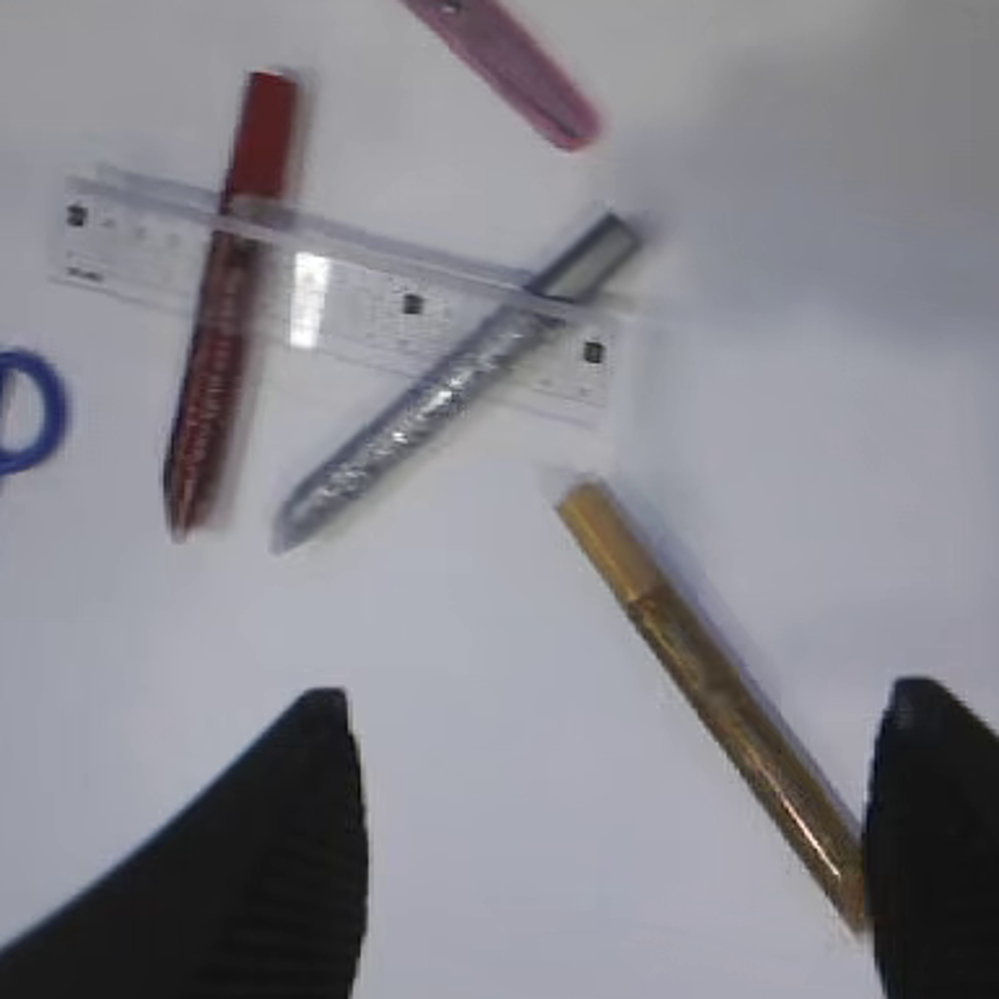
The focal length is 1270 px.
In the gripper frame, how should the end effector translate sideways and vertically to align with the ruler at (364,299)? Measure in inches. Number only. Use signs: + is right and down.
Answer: (-2.4, 1.1)
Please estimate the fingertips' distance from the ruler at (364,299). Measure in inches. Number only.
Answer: 9.2
